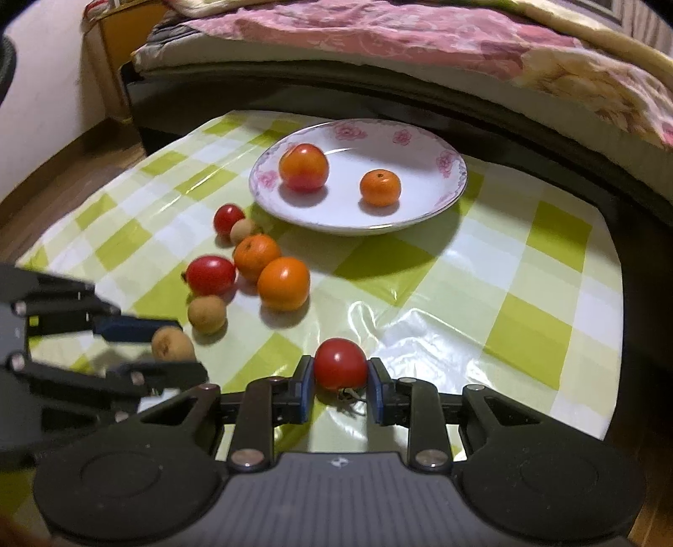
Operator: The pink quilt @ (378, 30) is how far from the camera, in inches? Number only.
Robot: 8.6
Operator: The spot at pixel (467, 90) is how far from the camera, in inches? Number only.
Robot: 9.3
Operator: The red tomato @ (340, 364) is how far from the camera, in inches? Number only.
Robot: 5.3
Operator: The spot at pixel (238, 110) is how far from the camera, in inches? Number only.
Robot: 16.7
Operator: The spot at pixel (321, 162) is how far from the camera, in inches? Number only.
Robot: 9.6
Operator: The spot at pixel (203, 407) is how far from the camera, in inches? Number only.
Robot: 3.1
